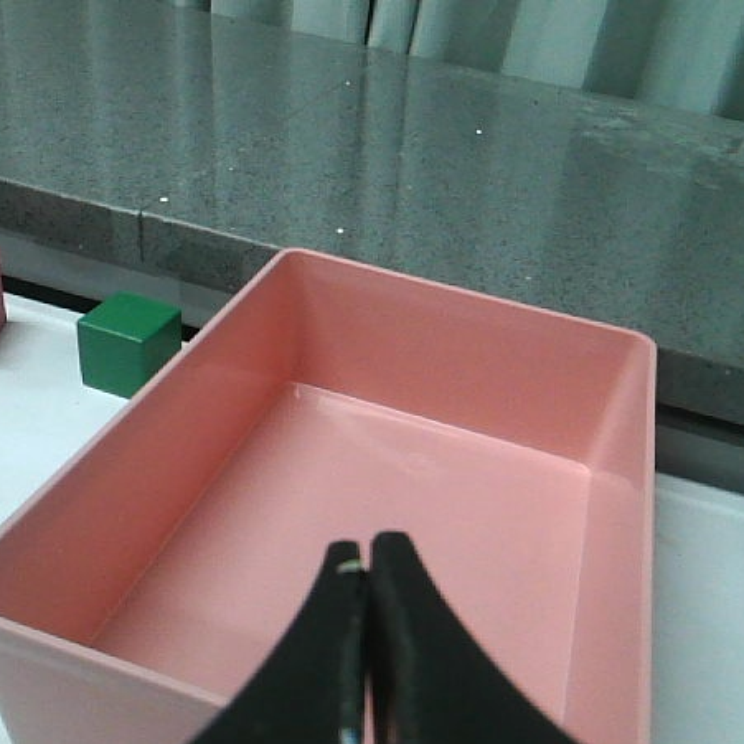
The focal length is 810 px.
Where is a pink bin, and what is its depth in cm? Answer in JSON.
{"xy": [593, 355], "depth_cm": 49.1}
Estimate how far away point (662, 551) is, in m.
0.475
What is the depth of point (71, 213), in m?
0.570
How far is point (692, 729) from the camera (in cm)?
37.8
